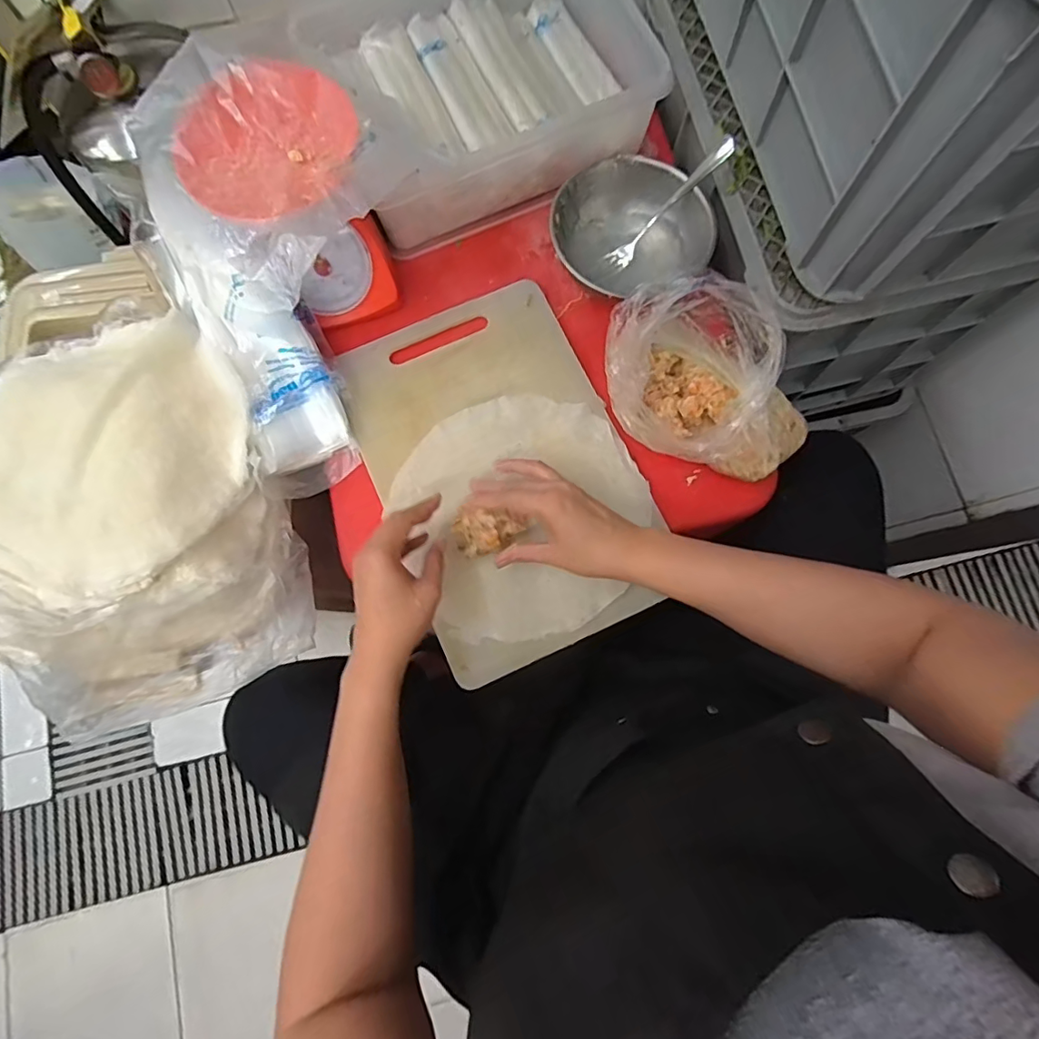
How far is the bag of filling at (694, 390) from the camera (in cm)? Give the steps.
Opposite edges: (713, 272), (713, 470)
Real size ≈ 19.2 cm
Size in pixels = 470 − 272 = 198 px
Focal length ≈ 530 px
Distance from the camera = focal length × real size ÷ size in pixels = 530 × 19.2 ÷ 198 = 51.4 cm
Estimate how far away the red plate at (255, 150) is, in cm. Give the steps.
Opposite edges: (173, 140), (360, 140)
Real size ≈ 17.1 cm
Size in pixels = 360 − 173 = 187 px
Distance from the camera = focal length × real size ÷ size in pixels = 530 × 17.1 ÷ 187 = 48.5 cm
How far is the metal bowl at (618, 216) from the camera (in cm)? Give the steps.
Opposite edges: (549, 227), (716, 227)
Real size ≈ 18.7 cm
Size in pixels = 716 − 549 = 167 px
Distance from the camera = focal length × real size ÷ size in pixels = 530 × 18.7 ÷ 167 = 59.3 cm
